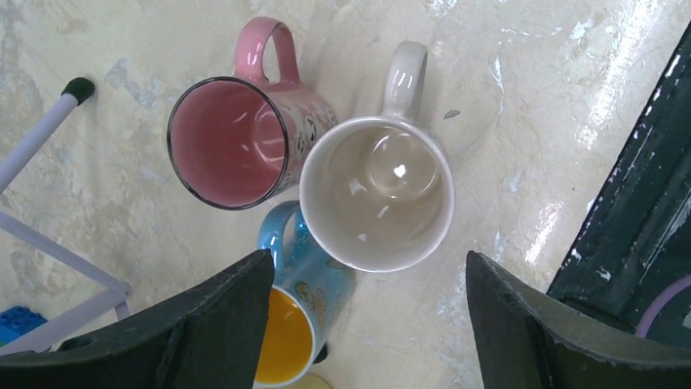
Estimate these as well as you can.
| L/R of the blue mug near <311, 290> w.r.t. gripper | left |
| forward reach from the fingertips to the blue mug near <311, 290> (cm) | 7.1 |
